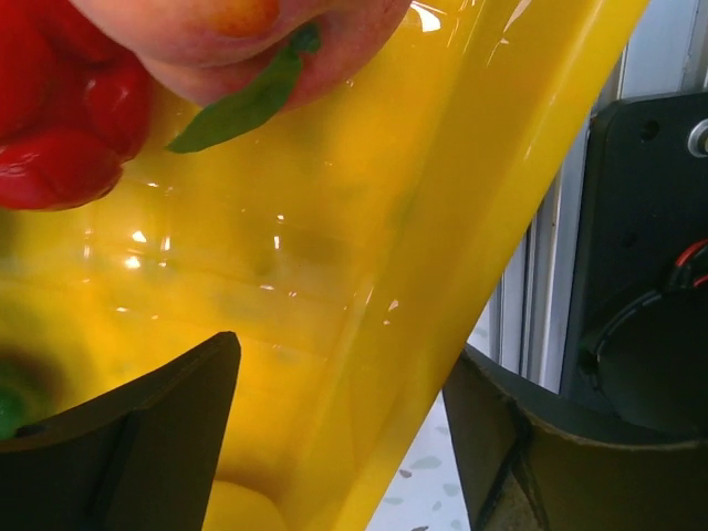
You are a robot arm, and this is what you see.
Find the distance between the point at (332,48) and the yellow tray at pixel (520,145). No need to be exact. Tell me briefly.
Somewhere around 5 cm.
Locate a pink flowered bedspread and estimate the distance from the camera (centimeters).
I don't see the pink flowered bedspread anywhere in the frame.
